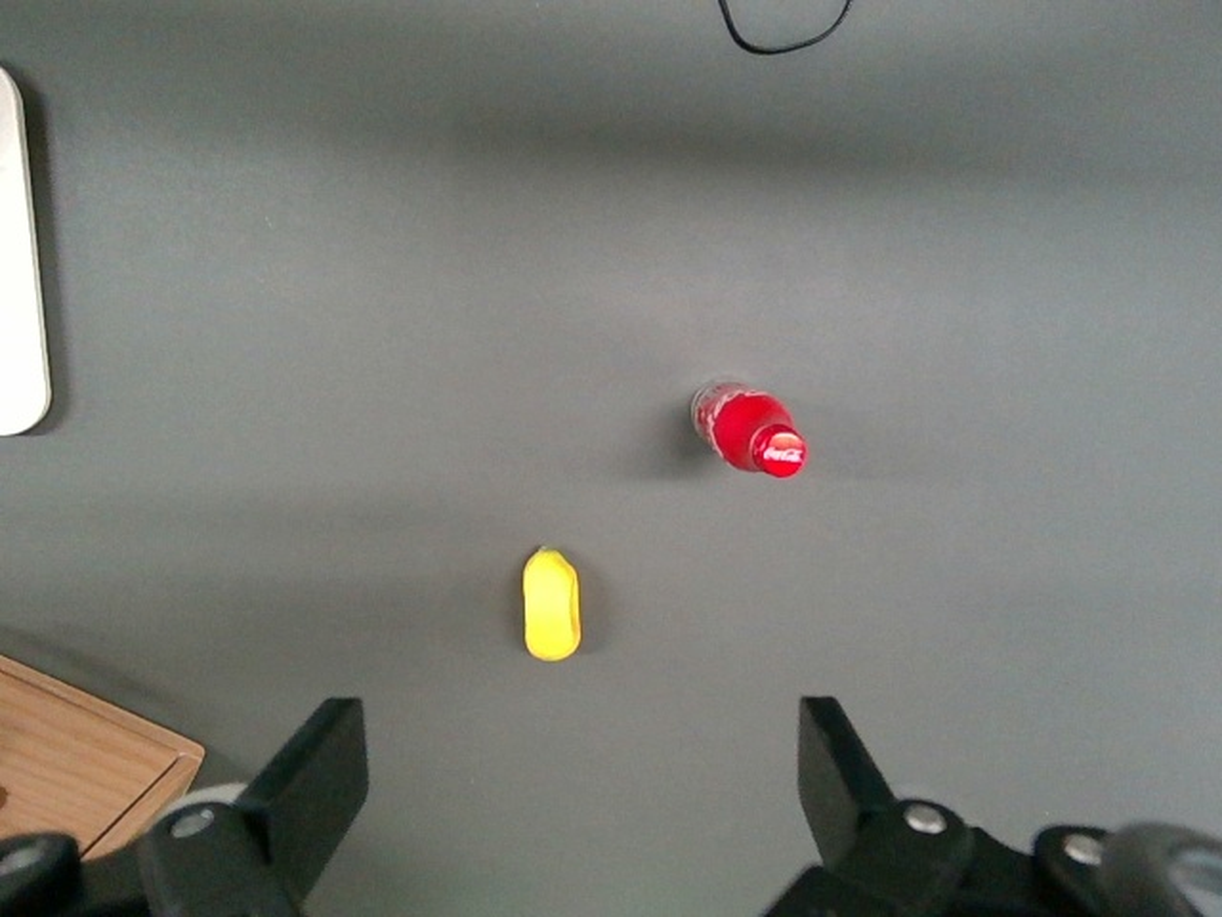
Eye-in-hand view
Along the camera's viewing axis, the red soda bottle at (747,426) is 18.3 inches out.
